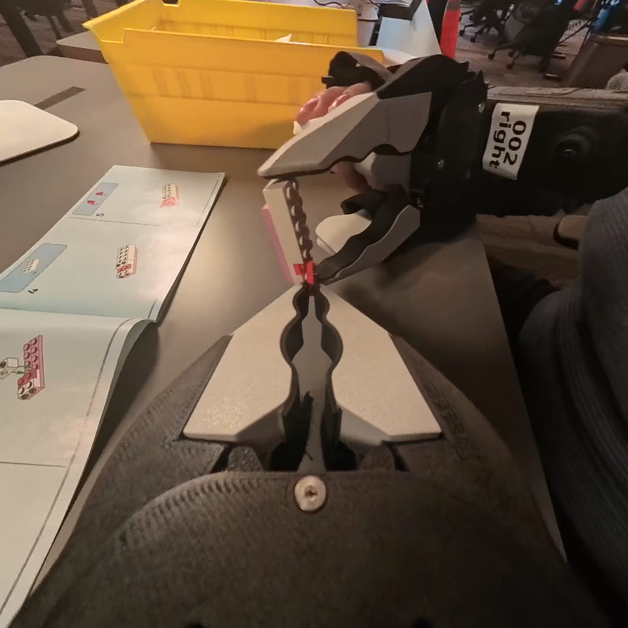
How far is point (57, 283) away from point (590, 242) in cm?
41.1

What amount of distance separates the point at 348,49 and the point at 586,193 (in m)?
0.254

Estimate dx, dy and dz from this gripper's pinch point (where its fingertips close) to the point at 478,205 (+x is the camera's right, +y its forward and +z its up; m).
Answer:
(0.169, 0.118, 0.096)

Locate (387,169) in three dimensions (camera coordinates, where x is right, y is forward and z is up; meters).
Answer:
(0.050, 0.178, 0.098)

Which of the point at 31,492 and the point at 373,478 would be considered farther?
the point at 31,492

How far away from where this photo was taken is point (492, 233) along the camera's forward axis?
1.372 meters

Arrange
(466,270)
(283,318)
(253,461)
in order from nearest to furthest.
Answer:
(253,461) → (283,318) → (466,270)

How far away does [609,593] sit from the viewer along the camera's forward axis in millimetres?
169

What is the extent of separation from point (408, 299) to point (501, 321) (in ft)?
0.245

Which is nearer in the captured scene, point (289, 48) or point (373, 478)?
point (373, 478)

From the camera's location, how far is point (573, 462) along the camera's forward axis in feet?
0.605

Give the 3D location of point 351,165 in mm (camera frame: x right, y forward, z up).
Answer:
(28, 195, 109)

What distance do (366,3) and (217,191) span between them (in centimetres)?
117.2

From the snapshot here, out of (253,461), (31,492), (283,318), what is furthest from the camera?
(31,492)

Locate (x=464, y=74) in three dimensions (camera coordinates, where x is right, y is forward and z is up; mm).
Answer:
(83, 145, 132)

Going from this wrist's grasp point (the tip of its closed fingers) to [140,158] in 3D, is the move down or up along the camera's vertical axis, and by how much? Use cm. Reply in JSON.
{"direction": "up", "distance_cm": 16.7}

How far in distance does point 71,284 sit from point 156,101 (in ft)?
0.761

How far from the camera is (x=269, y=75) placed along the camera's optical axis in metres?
0.273

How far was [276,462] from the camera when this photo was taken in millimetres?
144

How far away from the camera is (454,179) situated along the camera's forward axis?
0.181 metres

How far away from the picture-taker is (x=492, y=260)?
1.206ft

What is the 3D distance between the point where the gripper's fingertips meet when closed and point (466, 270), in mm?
166

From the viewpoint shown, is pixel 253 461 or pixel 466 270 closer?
pixel 253 461

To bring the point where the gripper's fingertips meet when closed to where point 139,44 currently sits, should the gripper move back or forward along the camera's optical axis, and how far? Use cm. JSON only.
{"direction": "forward", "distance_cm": 9.8}

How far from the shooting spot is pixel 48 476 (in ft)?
0.434

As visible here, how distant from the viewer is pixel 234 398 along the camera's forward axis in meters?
0.073

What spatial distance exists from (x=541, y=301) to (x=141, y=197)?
1.459 ft
